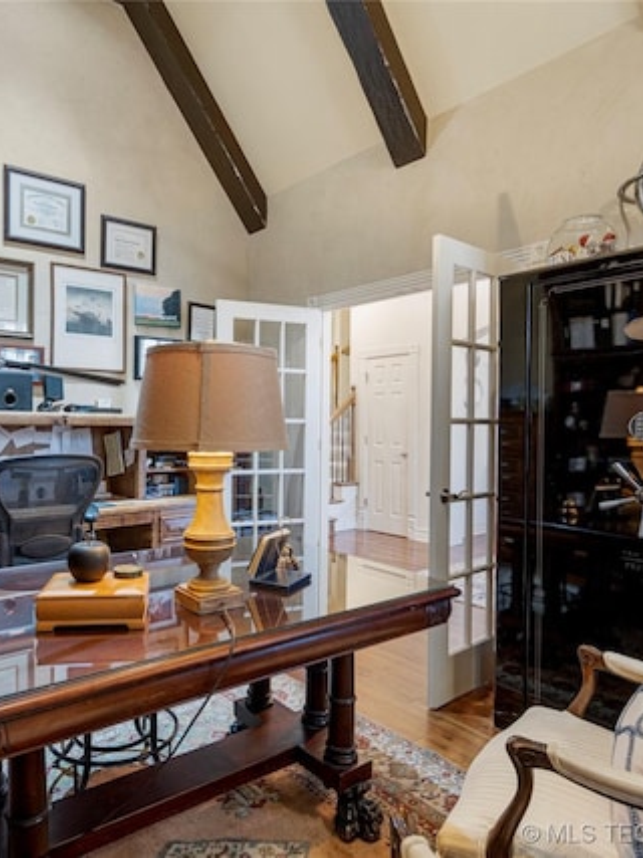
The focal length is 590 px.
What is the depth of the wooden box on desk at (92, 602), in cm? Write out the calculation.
Edges: (34, 603), (149, 603)
True size ≈ 25.0 cm
Apparent size = 149 − 34 = 115 px
Distance = focal length × true size ÷ apparent size = 590 × 25.0 ÷ 115 = 128.3 cm
